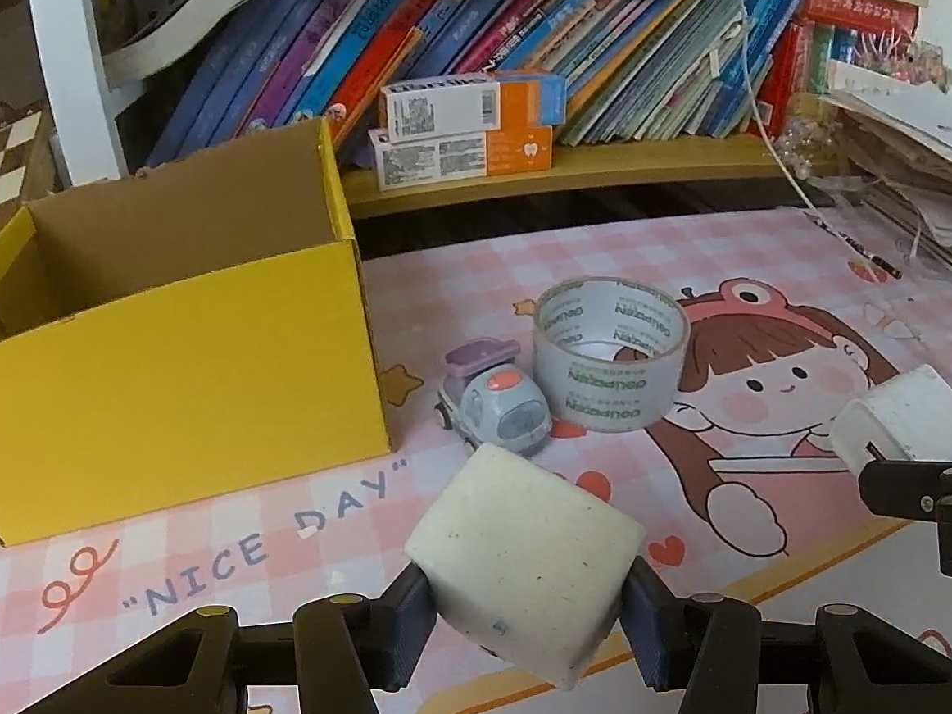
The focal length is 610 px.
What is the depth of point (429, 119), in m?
0.419
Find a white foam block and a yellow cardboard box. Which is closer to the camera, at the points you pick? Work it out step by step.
White foam block: pixel (523, 558), depth ≈ 13.8 cm
Yellow cardboard box: pixel (159, 340), depth ≈ 21.1 cm
Comparison: 13.8 < 21.1
Closer: white foam block
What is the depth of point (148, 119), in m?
0.395
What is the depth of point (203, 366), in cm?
22.7
